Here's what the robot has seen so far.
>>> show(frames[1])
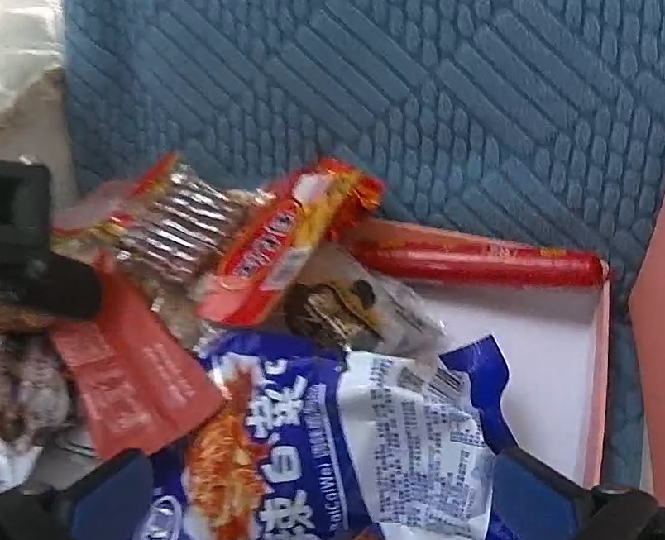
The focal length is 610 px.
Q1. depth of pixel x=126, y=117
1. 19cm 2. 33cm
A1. 2.

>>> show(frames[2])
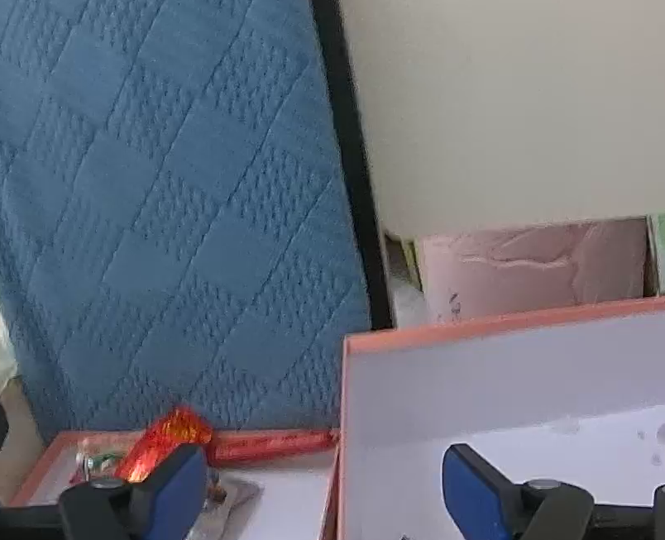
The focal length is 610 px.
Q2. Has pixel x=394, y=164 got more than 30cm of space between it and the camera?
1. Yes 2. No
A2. 1.

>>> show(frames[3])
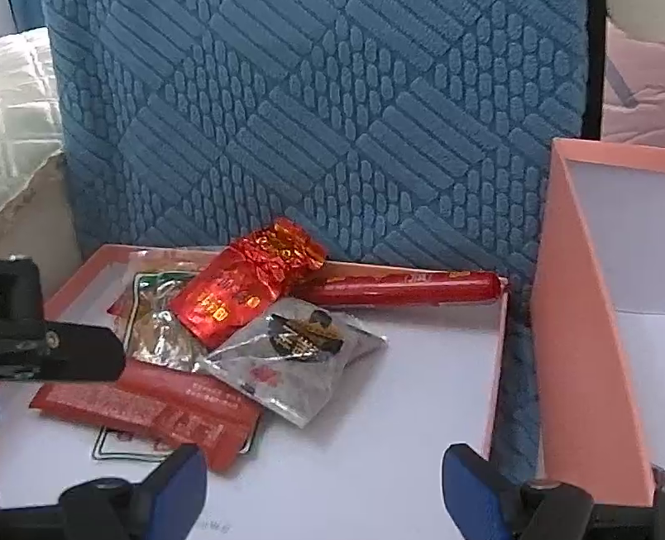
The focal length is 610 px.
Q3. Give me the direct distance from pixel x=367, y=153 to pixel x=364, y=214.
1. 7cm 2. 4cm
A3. 2.

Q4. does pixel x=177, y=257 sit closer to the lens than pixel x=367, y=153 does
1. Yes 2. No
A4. 2.

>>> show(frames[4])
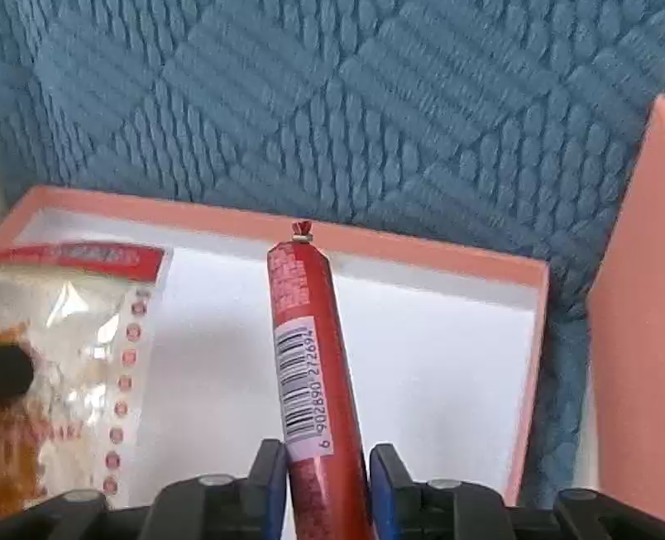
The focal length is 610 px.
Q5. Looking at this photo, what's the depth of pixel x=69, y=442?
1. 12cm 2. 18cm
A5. 2.

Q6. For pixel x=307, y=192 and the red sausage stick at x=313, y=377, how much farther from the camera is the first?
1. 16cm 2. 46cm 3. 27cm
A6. 1.

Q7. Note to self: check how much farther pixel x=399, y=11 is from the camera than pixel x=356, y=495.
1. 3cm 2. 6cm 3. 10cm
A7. 3.

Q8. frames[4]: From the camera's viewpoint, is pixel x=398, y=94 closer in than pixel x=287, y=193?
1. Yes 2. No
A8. 1.

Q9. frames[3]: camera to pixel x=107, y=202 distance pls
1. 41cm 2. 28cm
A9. 1.

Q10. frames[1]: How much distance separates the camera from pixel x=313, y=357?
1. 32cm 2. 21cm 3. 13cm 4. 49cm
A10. 2.

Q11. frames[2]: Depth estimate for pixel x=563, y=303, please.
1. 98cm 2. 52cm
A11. 1.

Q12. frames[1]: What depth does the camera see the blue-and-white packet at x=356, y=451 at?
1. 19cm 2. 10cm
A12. 1.

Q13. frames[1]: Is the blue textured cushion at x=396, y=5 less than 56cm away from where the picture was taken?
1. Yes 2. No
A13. 1.

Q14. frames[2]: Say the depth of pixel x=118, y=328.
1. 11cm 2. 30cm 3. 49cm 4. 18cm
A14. 3.

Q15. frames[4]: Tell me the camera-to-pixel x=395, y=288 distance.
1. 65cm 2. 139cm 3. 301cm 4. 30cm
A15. 4.

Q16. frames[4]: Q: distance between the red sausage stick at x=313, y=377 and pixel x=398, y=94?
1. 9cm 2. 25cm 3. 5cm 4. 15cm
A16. 4.

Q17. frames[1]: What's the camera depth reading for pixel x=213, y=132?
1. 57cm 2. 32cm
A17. 2.

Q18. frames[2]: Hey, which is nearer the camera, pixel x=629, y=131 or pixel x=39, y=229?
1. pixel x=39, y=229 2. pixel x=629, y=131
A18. 2.

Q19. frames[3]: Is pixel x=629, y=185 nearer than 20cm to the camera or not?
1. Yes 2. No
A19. 2.

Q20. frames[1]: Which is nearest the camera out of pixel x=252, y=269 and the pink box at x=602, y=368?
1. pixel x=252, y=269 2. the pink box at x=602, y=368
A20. 2.

